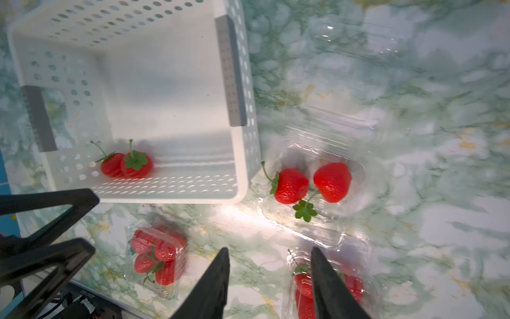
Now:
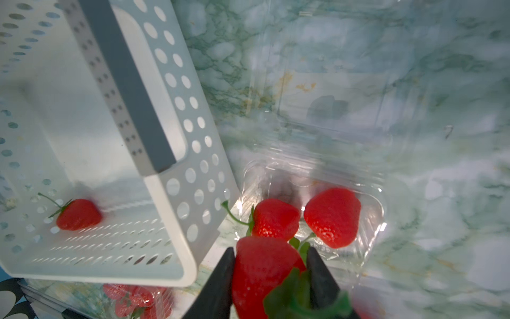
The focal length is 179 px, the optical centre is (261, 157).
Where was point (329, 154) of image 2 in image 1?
[333, 141]
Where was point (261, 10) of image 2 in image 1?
[299, 45]
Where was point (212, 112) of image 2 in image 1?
[255, 104]
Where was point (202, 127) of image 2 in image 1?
[251, 111]
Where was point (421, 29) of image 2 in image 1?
[393, 70]
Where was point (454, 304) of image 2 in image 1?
[412, 258]
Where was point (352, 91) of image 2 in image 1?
[351, 101]
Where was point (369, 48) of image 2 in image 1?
[363, 76]
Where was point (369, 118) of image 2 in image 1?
[360, 119]
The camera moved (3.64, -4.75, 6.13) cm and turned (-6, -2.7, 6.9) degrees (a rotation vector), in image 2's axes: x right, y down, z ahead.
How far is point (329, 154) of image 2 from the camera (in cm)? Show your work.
Match in image 1: (333, 141)
Lens distortion: small
With the camera's turn undone = (333, 141) rotated by (6, 2.7, -6.9) degrees = (341, 112)
Shift in y = 112 - 154 = -42 px
Pixels from centre = 112 - 157 = -45 px
Depth = (focal length · move down - pixels from centre · move ahead) / shift = (179 · (-4.75) - (-45) · 6.13) / (-42) = (-850.25 - (-275.85)) / (-42) = -574.4 / (-42) = 13.7 cm
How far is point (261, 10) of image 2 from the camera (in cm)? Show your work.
Match in image 1: (299, 45)
Lens distortion: small, but non-square pixels can throw off triangulation
Estimated depth ≈ 12.7 cm
